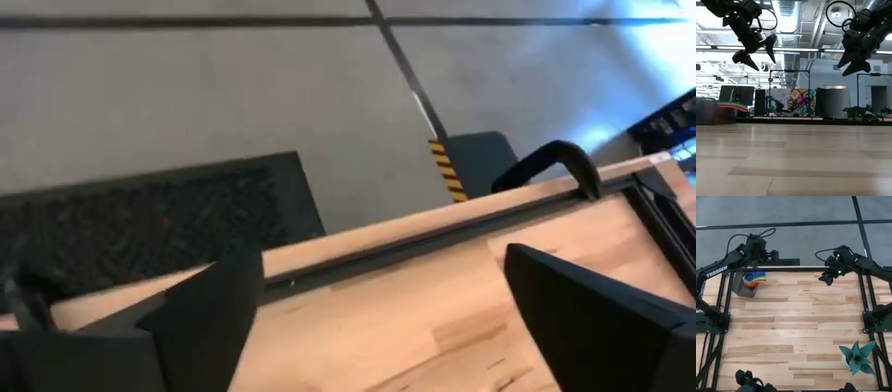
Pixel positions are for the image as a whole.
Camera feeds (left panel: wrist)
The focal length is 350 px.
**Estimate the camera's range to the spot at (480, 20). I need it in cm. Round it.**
Around 204 cm.

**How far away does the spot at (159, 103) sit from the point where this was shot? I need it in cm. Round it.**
Around 115 cm.

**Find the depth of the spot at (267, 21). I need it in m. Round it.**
Around 1.51 m.

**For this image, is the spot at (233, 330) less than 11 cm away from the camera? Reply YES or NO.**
YES.

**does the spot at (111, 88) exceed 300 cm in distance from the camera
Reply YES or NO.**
NO.

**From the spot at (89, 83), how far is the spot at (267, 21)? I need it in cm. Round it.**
Around 74 cm.

